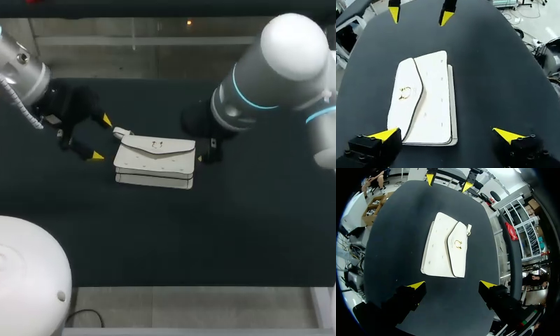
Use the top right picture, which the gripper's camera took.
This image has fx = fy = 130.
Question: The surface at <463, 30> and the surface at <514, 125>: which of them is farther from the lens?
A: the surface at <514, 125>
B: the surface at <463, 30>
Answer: B

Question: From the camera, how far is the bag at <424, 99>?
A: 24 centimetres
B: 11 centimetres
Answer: A

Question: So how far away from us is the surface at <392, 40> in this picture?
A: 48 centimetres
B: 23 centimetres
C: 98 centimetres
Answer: A

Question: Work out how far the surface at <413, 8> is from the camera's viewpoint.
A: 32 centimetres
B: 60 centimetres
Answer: B

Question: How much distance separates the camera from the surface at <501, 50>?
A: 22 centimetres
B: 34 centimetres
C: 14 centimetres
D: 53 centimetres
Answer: B

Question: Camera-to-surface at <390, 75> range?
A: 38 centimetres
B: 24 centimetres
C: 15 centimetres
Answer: A

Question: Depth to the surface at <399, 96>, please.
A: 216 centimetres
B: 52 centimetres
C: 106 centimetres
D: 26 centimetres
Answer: D

